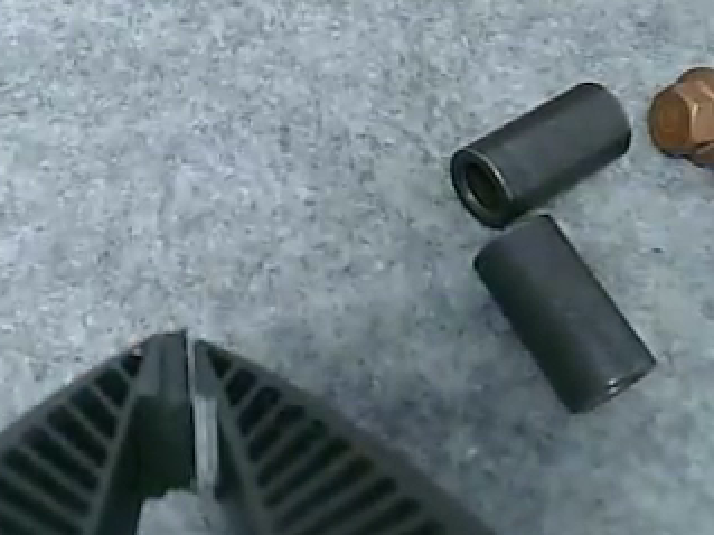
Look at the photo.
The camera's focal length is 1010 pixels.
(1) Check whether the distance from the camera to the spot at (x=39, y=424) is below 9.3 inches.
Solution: yes
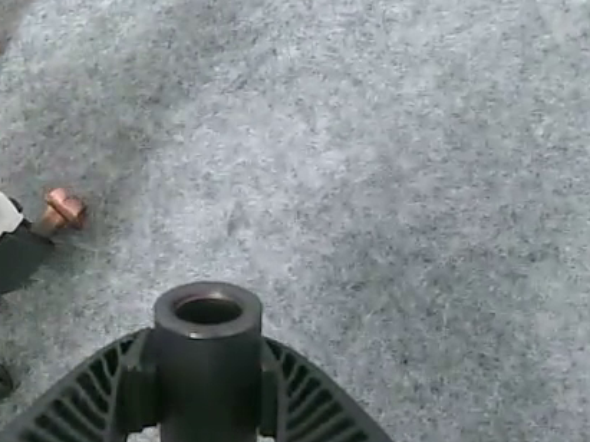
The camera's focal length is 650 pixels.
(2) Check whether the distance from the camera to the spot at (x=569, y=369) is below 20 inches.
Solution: yes
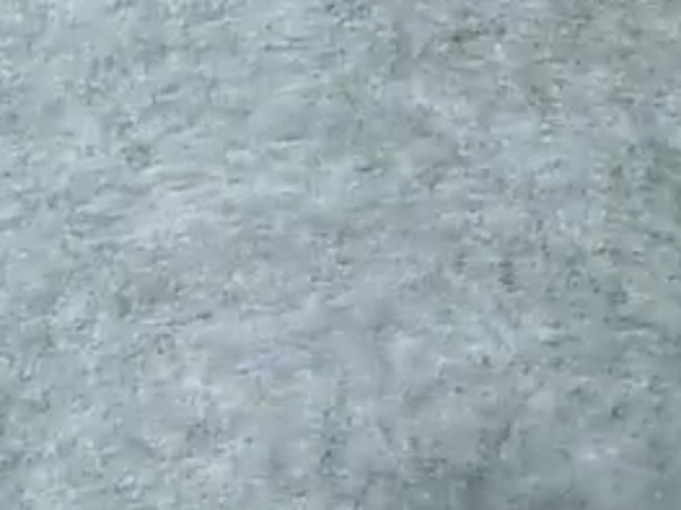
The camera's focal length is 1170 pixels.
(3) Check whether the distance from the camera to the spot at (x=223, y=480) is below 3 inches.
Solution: no
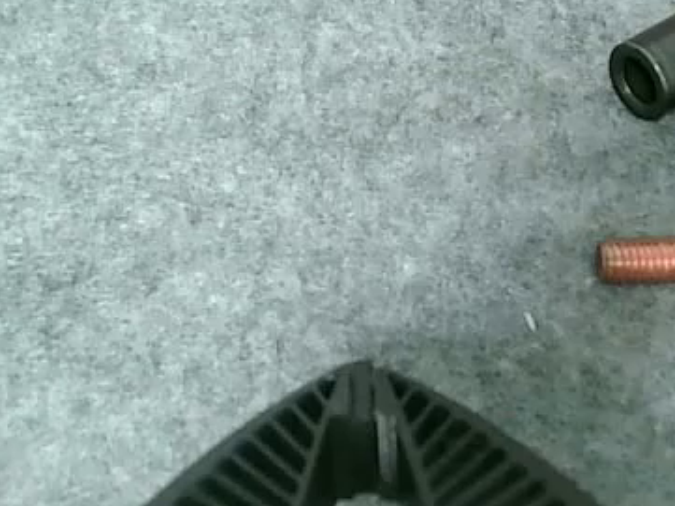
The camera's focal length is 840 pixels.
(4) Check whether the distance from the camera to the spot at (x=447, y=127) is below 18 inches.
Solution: yes
